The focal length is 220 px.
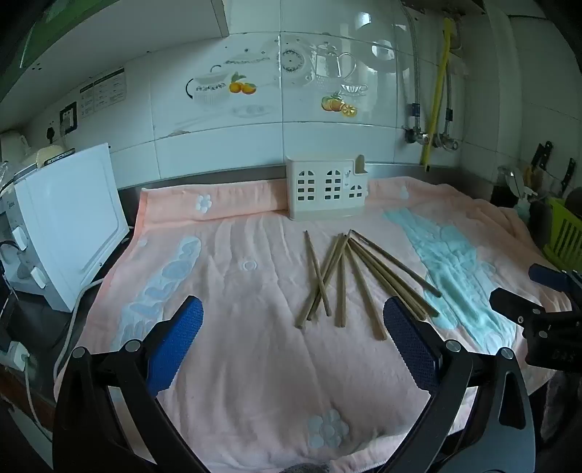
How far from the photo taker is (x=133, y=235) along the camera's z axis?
18.42 inches

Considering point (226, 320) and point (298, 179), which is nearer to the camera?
point (226, 320)

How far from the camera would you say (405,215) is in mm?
544

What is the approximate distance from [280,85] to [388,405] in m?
0.619

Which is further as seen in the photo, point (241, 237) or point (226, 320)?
point (241, 237)

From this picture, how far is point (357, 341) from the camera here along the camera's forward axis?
0.241 m

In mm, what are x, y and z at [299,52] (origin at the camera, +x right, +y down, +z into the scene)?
(16, -446, 413)

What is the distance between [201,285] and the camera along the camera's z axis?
0.329 metres

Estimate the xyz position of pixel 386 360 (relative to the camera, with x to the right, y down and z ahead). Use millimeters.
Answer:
(106, 143, 212)

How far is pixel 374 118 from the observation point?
0.529m

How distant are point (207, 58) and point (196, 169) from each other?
289mm

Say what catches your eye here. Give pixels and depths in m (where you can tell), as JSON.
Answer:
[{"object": "pink towel", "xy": [236, 291], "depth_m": 0.319}, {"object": "cream utensil holder", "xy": [326, 188], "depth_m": 0.493}, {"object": "white appliance", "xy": [69, 226]}]

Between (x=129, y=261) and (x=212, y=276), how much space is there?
0.212 m

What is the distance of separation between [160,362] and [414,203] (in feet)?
2.283

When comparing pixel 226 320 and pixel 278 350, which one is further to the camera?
pixel 226 320

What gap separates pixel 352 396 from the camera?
17.9 cm

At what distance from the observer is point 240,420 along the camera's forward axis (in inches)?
6.18

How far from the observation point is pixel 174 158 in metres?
0.488
